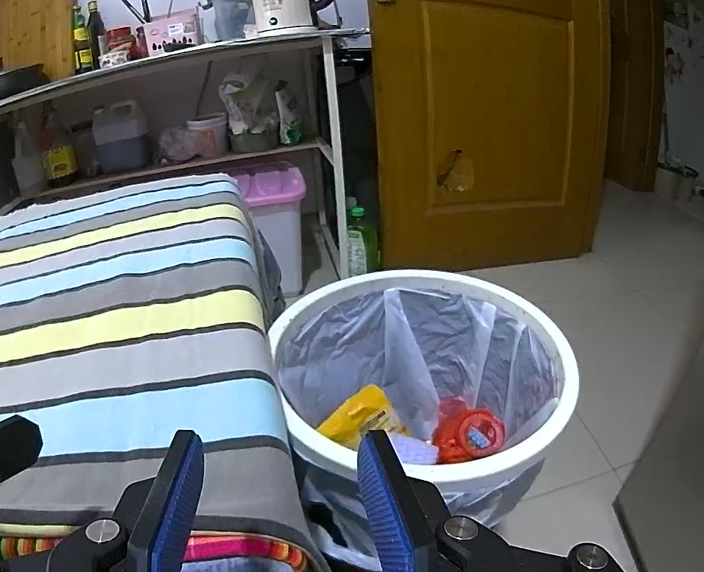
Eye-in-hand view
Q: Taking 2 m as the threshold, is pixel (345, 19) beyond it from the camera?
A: no
